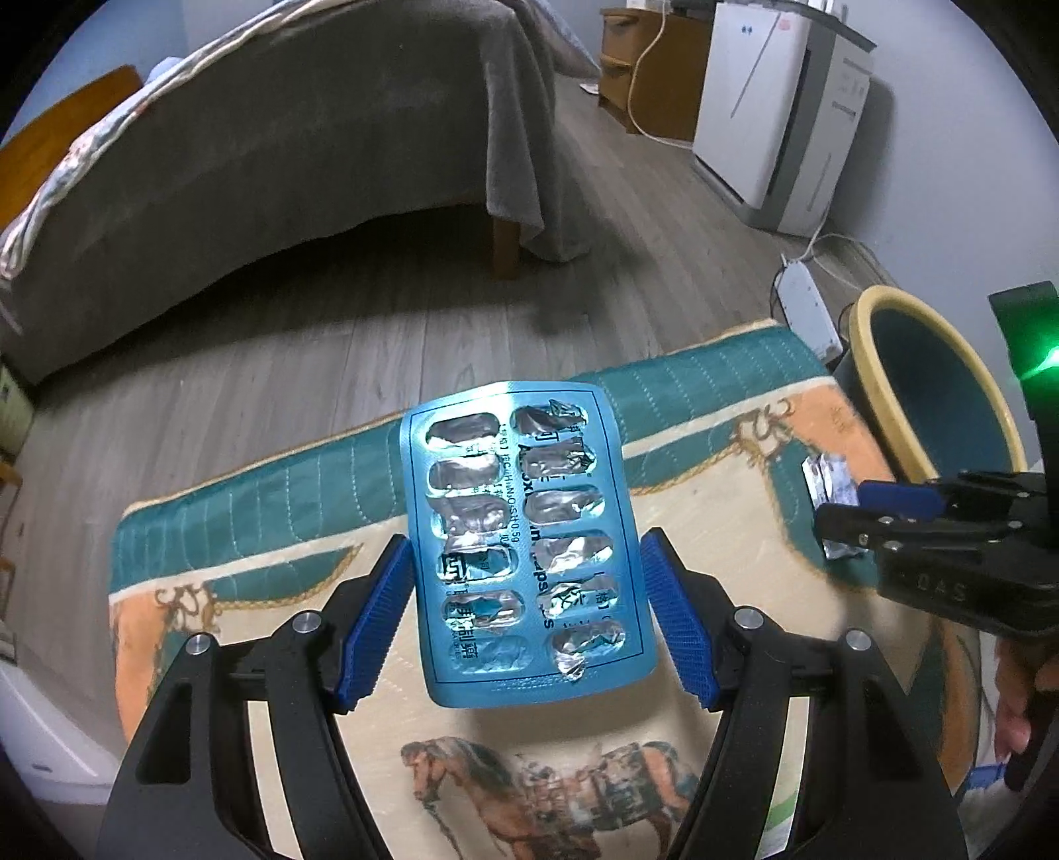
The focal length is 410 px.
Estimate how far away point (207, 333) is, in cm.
58.5
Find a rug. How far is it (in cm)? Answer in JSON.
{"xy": [719, 425], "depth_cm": 19.6}
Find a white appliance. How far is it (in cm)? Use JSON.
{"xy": [770, 159], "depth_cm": 61.2}
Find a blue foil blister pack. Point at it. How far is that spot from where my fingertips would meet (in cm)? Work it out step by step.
Where the fingertips would meet: pixel (529, 543), depth ≈ 13.1 cm
Blue foil blister pack: pixel (531, 595), depth ≈ 10.5 cm
Ahead = object depth - fingertip depth = 10.5 - 13.1 = -2.6 cm
Right of the fingertips ≈ 0.0 cm
Down from the fingertips ≈ 0.8 cm
Distance = √(ahead² + right² + down²) = √((-2.6)² + 0.0² + 0.8²) = 2.7 cm
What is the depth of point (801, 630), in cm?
14.8
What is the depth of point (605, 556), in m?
0.11
